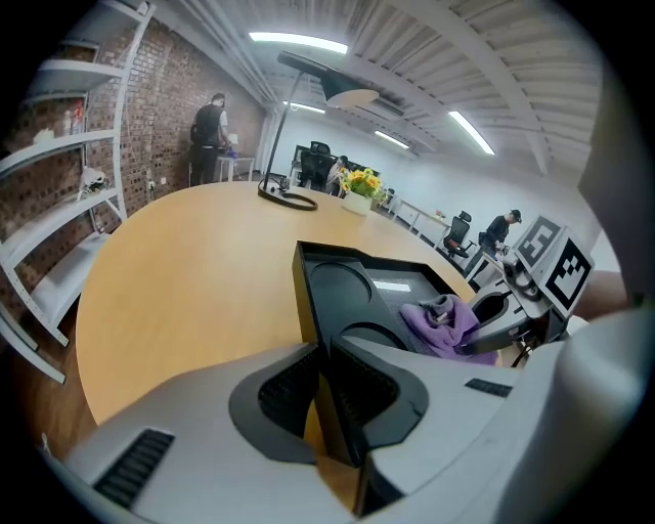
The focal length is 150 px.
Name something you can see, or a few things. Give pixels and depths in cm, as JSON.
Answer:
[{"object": "tray", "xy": [349, 281], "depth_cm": 18.5}]

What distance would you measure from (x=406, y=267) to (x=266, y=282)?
25.2 cm

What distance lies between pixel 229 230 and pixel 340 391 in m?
0.291

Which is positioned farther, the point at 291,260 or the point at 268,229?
the point at 268,229

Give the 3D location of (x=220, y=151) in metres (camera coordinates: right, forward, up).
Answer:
(-1.622, 1.788, 1.643)

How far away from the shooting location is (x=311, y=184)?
6.675 feet

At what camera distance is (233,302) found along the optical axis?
15.0cm

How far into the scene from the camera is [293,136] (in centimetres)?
398.2

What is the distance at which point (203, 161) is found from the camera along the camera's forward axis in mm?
1620

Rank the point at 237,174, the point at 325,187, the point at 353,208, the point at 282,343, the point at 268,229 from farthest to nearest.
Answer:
the point at 237,174, the point at 325,187, the point at 353,208, the point at 268,229, the point at 282,343

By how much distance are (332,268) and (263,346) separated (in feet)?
0.384

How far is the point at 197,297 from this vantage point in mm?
137

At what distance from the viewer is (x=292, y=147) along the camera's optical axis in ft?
13.635

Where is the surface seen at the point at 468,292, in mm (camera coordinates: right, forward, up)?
(426, 370, -97)

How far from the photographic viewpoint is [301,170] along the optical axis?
2.022 meters

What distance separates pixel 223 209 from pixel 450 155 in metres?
5.367

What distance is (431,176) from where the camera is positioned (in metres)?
3.770

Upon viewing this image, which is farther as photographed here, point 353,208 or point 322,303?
point 353,208
